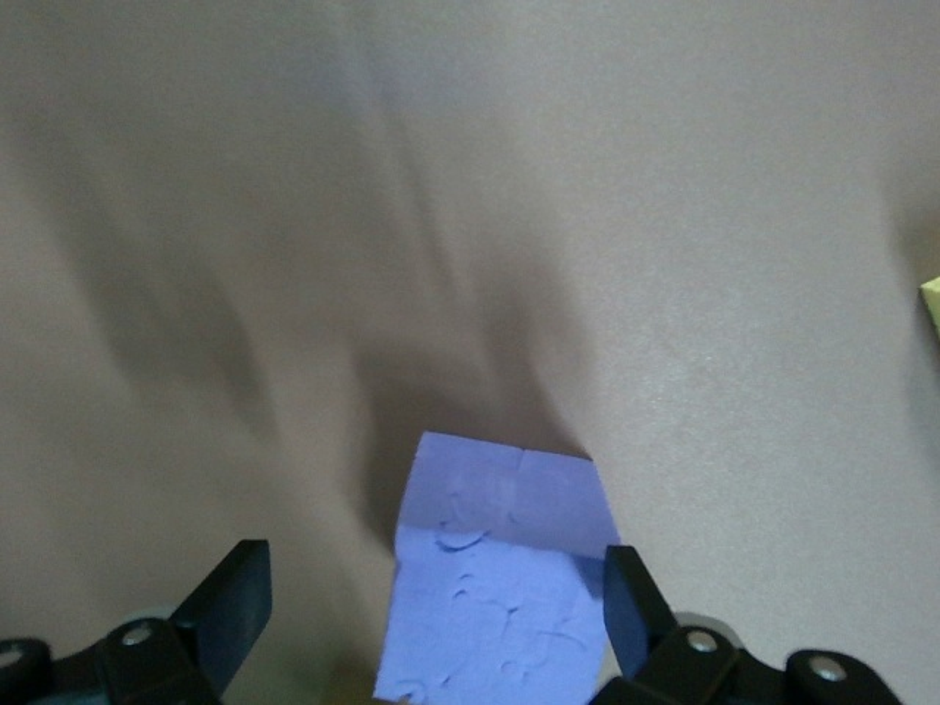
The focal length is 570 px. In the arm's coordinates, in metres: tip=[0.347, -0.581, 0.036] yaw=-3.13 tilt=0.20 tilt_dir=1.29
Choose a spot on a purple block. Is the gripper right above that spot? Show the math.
Purple block: pixel (507, 529)
Where the gripper would land: (438, 574)
Error right in the image ≈ 0.020 m
Error up in the image ≈ 0.018 m
Image right, in the arm's axes = (cos(yaw), sin(yaw)) = (cos(-3.13), sin(-3.13)) = (-1.000, -0.012)
Image up, in the arm's axes = (-sin(yaw), cos(yaw)) = (0.012, -1.000)
Move = error right * image right + error up * image up = 0.020 * (-1.000, -0.012) + 0.018 * (0.012, -1.000) = (-0.020, -0.018) m
Goal = tip + move = (0.347, -0.581) + (-0.020, -0.018) = (0.327, -0.599) m
Distance to move = sqrt((-0.020)^2 + (-0.018)^2) = 0.027 m
Lined up (within 0.02 m)? 0.027 >= 0.02, so no
